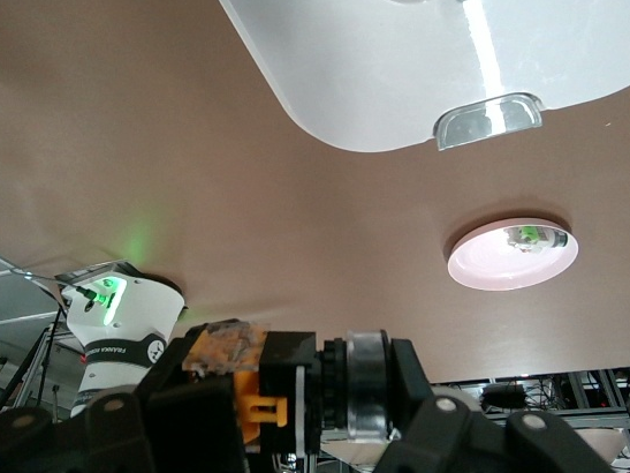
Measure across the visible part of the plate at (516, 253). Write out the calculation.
True span ≈ 17.7 cm
Edges: (448, 264), (577, 243)
Span in pixels = sqrt((577 - 448)^2 + (264 - 243)^2) = 131 px
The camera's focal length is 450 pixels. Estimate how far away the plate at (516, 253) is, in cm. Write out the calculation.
Depth = focal length * true span / span in pixels = 450 * 17.7 / 131 = 60.8 cm
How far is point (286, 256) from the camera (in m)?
0.694
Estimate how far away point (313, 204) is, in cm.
59.2
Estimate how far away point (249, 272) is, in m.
0.736
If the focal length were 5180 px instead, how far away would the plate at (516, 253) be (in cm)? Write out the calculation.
Depth = focal length * true span / span in pixels = 5180 * 17.7 / 131 = 699.9 cm
